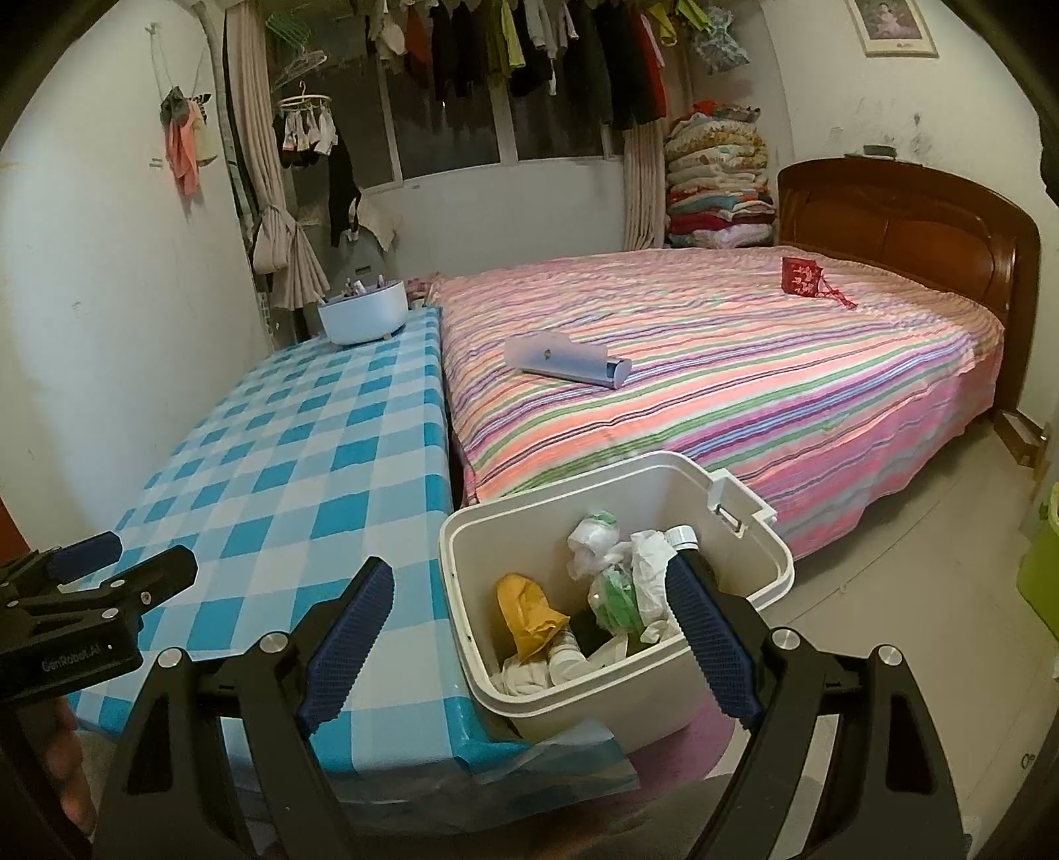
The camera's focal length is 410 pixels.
> If someone dragged the pale lilac flat box near column 563, row 360 to the cream plastic bin near column 622, row 688, would that drag bring the object closer to the camera or farther from it?
a) farther
b) closer
b)
> Which direction, right or left, would a robot push the red pouch to get it to the pale lilac flat box near column 563, row 360?
a) left
b) right
a)
> relative to the crumpled yellow paper bag near column 529, row 611, is the red pouch left or right in the picture?
a) left
b) right
b)
> Hey, can you tell me whether the green-tinted bag near column 615, row 595 is closer to the camera or farther from it than the pale lilac flat box near column 563, row 360?
a) farther
b) closer
b)
> left or right: which way does the red pouch go to reach the cream plastic bin near column 622, row 688?
a) right
b) left
b)
